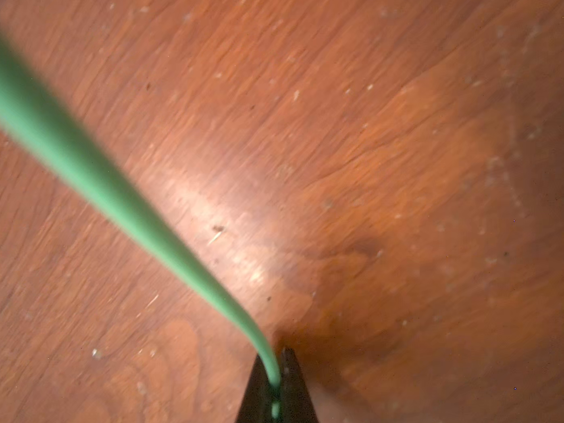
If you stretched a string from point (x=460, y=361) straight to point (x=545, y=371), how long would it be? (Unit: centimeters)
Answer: 2.3
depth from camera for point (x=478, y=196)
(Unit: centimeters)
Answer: 8.2
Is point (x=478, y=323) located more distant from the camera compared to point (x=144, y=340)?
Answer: no
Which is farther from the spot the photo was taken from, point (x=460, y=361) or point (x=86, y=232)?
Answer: point (x=86, y=232)
